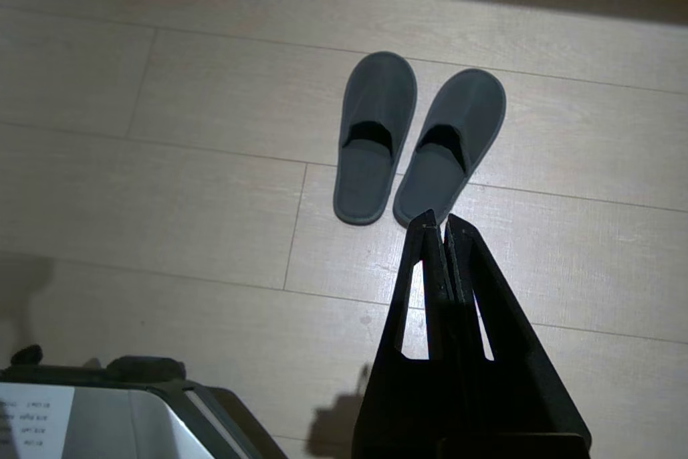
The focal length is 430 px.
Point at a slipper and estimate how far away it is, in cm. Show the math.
Position in the image: (378, 108)
Endpoints: (355, 224), (389, 52)
Size in the image = √((389 - 355)² + (224 - 52)²) = 175 px
True size ≈ 27.0 cm
Distance from the camera = focal length × true size / size in the image = 430 × 27.0 / 175 = 66.3 cm
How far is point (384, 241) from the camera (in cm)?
64.3
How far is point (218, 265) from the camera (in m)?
0.632
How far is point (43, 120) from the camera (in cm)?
66.7
